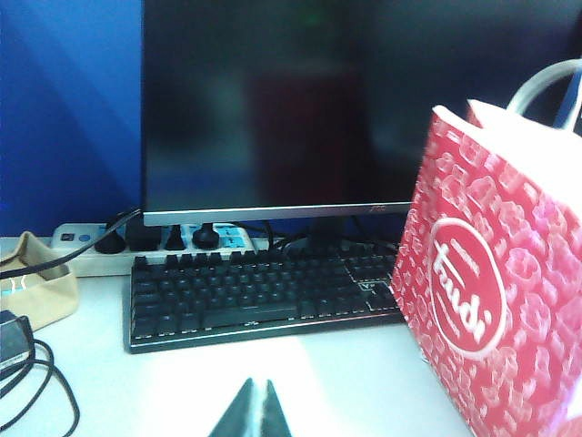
Query: Find the distance between the spot at pixel [162, 330] and the white power strip at [105, 265].
Result: 15.9 cm.
Query: Measure the straight-line distance from the spot at pixel [154, 408] to the spot at pixel [163, 299].
Result: 12.5 cm.
Query: What depth does the camera see the white power strip at [105, 265] at?
Result: 55.2 cm.
Query: Is the distance from the camera to the spot at pixel [154, 408] greater than the distance to the spot at pixel [57, 140]? Answer yes or no.
Result: No.
Query: Depth reading at the spot at pixel [297, 397]?
Result: 43.6 cm.
Query: At what distance from the camera does the spot at pixel [124, 29] appear?
Result: 53.4 cm.
